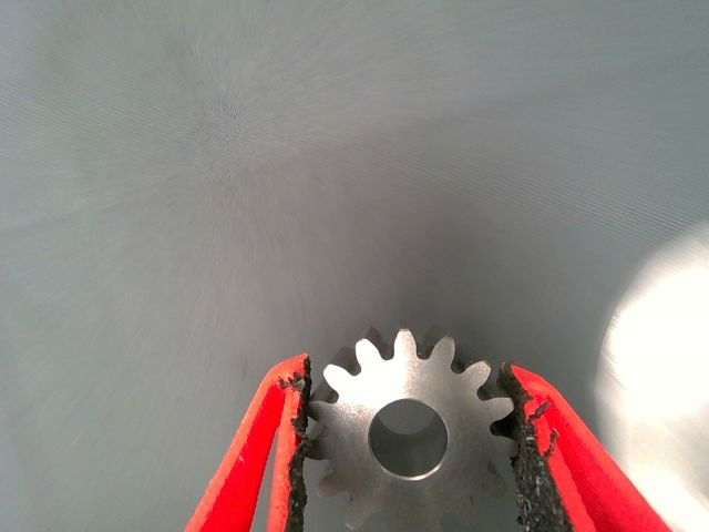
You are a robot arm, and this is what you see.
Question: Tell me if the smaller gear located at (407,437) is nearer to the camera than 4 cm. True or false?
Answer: False.

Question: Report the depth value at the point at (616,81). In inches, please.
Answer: Roughly 6.1 in.

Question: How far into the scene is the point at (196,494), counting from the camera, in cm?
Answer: Roughly 16.2 cm.

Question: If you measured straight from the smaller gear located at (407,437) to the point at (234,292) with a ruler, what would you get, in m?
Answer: Roughly 0.092 m.

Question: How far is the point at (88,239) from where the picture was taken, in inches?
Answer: Roughly 6.2 in.

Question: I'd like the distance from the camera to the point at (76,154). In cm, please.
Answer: Roughly 15.6 cm.

